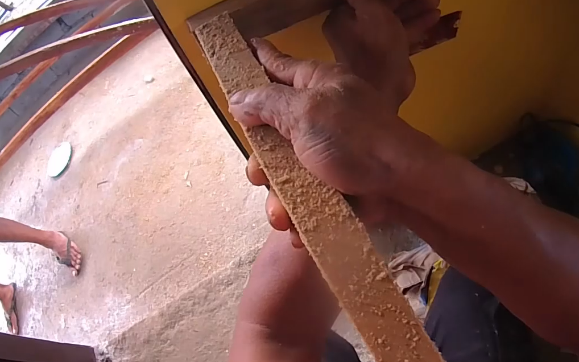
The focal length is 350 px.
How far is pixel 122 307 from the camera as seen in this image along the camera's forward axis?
3.243ft

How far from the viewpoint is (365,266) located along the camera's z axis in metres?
0.155

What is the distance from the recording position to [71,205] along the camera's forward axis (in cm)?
127.5

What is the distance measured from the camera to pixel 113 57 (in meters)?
1.349

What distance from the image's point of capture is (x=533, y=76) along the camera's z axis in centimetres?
71.6

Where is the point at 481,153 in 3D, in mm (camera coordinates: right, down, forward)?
(508, -85, 837)

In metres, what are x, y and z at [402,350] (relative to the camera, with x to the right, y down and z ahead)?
(0.049, 0.076, 0.138)

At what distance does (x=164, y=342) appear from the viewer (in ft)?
2.789

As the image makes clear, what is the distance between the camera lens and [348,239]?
161mm

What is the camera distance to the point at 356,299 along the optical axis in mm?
151

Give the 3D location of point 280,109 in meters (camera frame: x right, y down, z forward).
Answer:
(-0.005, -0.035, 0.171)

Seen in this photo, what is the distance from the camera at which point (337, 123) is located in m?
0.155
